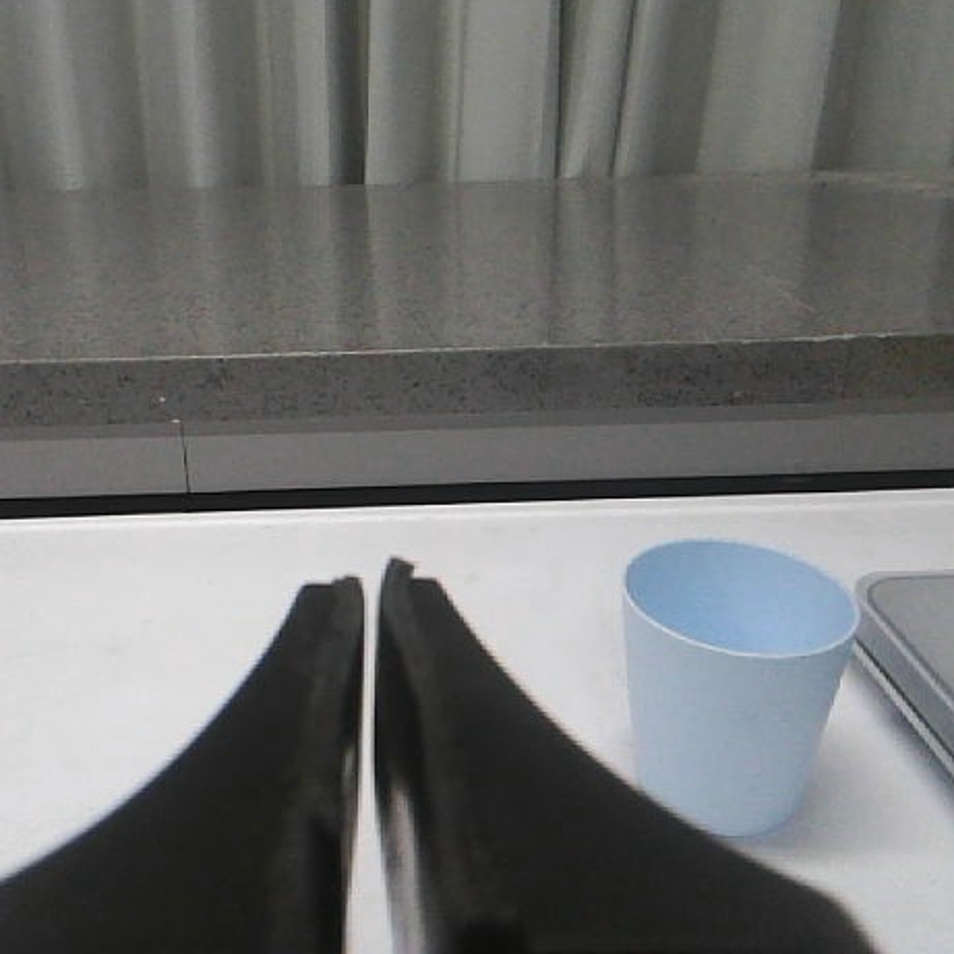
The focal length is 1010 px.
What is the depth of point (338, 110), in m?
1.14
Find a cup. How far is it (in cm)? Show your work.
Position in the image: (735, 681)
Edges: (740, 543), (740, 837)
Apparent size = 837 - 543 = 294 px
Real size: about 10.2 cm
Depth = focal length * real size / apparent size = 1010 * 10.2 / 294 = 35.0 cm
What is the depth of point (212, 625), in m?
0.48
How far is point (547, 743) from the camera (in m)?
0.08
